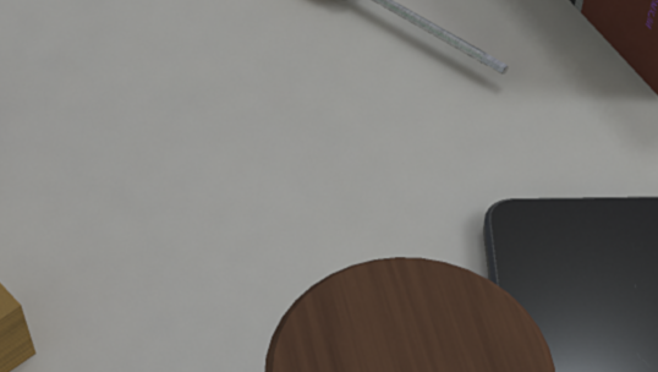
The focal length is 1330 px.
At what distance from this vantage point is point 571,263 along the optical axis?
43.3 centimetres

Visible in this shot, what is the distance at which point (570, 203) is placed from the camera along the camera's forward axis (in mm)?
449

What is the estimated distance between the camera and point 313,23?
0.518m

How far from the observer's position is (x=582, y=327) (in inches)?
16.43

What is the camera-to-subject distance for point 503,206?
44.9 centimetres

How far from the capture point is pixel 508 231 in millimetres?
442

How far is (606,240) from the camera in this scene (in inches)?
17.30
